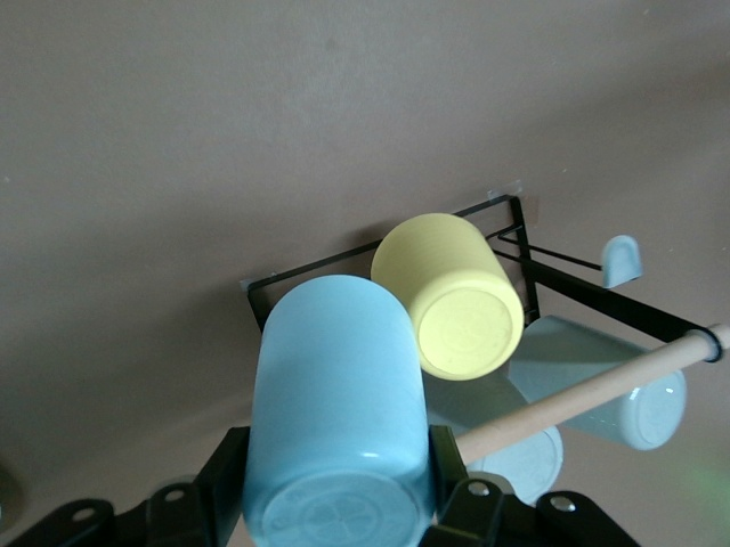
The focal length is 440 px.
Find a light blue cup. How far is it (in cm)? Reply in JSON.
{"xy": [338, 472], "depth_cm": 12.1}
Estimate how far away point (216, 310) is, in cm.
33.3
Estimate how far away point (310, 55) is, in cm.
30.5
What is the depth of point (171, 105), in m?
0.290
